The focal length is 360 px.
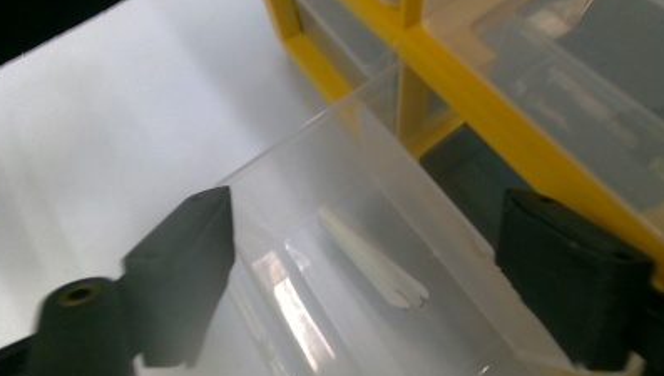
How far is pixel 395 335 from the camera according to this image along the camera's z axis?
19.8 centimetres

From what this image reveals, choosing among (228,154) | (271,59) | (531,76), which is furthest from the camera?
(271,59)

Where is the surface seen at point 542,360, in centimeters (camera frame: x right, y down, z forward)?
(10.0, 8.2, 17.1)

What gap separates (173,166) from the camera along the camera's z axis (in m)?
0.26

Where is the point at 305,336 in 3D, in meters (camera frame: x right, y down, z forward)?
(-0.015, 0.084, 0.205)

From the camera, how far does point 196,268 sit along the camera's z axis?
0.07 meters

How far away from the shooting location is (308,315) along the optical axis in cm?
20.9

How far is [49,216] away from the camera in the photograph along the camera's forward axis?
259 millimetres

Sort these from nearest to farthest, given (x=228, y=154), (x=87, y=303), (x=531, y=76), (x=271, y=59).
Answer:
(x=87, y=303) → (x=531, y=76) → (x=228, y=154) → (x=271, y=59)

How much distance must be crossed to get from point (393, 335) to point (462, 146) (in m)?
0.12

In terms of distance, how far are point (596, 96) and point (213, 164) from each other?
225 mm

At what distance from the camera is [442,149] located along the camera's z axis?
8.74 inches

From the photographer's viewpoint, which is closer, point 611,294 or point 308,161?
point 611,294

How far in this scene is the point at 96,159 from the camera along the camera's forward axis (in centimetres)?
27.2

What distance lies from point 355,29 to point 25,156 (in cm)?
28.6

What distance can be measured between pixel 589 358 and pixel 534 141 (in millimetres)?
60

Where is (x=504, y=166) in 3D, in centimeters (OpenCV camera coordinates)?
(10.4, -1.3, 21.9)

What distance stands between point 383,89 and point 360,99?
0.01 m

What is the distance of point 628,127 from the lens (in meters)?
0.08

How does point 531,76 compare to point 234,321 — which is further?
point 234,321

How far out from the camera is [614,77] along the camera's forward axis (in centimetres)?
8.2

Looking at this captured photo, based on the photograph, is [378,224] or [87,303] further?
[378,224]

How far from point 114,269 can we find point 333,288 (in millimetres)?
146
